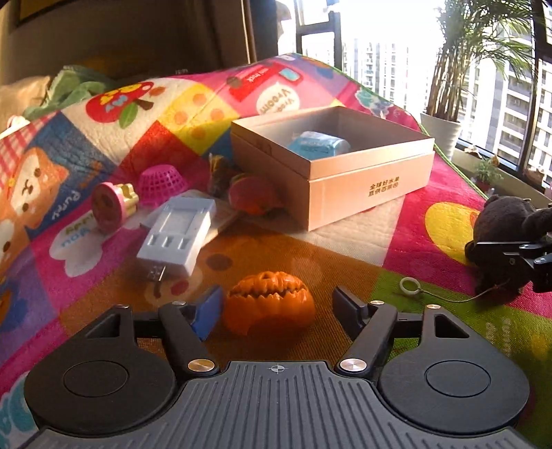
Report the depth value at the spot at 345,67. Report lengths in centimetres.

226.0

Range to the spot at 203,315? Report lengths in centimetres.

10.3

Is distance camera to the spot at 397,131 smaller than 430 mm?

yes

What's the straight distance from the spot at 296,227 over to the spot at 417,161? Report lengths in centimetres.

16.4

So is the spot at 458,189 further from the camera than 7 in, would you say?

yes

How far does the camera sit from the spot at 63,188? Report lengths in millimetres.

308

